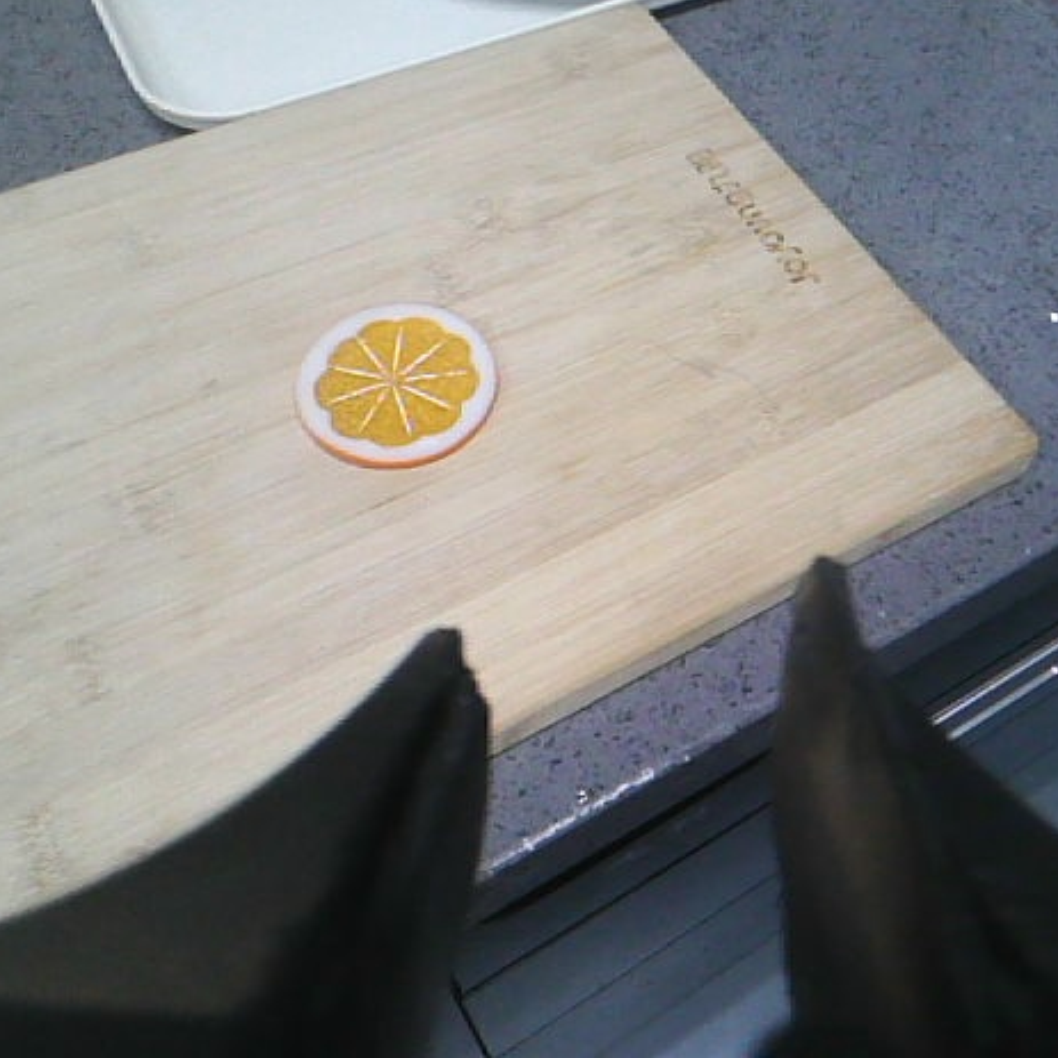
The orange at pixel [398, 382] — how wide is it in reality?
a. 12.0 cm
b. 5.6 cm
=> b
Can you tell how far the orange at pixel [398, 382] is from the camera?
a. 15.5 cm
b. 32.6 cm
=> b
